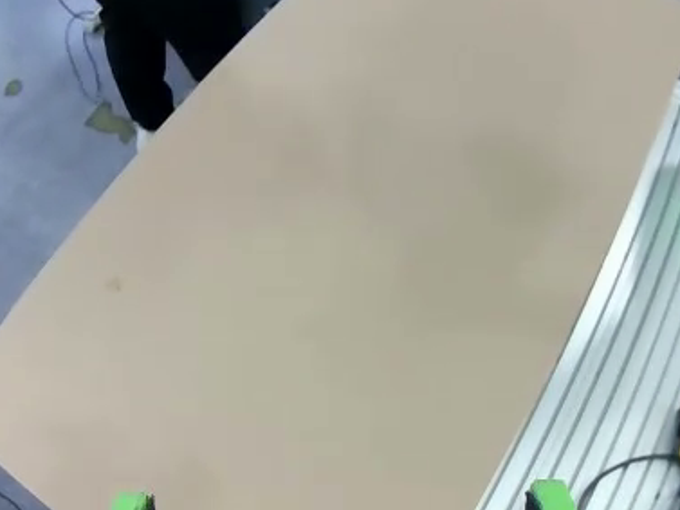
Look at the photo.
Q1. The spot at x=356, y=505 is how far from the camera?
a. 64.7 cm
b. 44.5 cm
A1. a. 64.7 cm

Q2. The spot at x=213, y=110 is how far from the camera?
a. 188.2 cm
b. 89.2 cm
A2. b. 89.2 cm

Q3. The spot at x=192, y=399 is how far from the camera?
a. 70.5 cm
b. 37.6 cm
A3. a. 70.5 cm

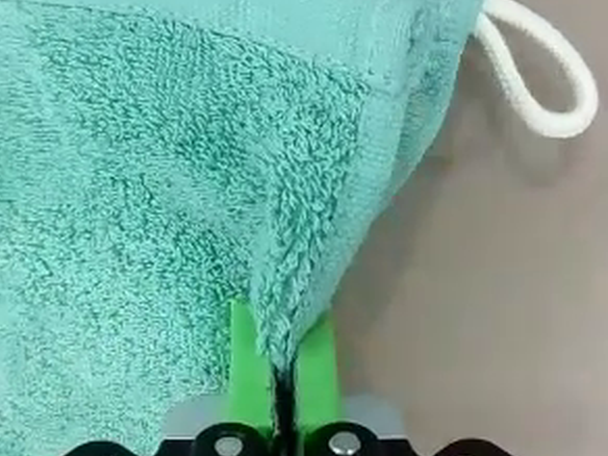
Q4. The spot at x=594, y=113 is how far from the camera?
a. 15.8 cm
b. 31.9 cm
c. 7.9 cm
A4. a. 15.8 cm

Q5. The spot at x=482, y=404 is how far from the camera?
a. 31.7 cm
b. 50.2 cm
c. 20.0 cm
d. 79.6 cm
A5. c. 20.0 cm

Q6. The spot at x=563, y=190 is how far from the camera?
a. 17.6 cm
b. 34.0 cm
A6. a. 17.6 cm

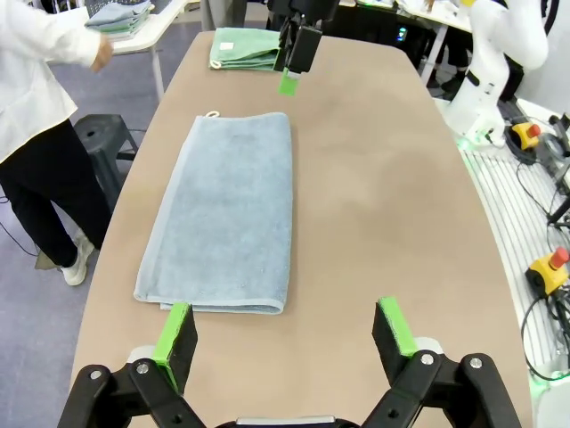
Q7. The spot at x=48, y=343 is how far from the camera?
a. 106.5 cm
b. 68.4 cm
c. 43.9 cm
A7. a. 106.5 cm

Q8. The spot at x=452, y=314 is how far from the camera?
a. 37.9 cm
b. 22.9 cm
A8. a. 37.9 cm

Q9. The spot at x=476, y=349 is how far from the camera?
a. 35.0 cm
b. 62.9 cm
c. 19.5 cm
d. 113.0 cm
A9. a. 35.0 cm

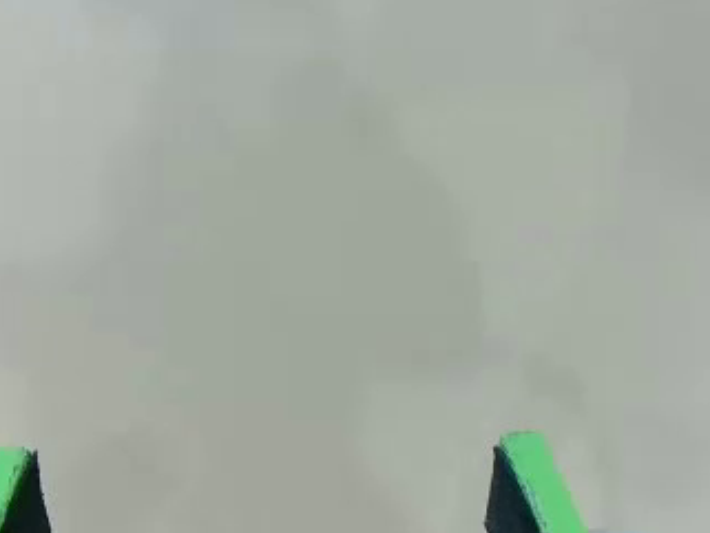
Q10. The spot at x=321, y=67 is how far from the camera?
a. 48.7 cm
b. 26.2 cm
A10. b. 26.2 cm

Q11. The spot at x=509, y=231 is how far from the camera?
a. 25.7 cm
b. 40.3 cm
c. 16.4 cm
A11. a. 25.7 cm

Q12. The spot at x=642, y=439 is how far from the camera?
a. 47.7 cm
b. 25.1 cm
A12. b. 25.1 cm

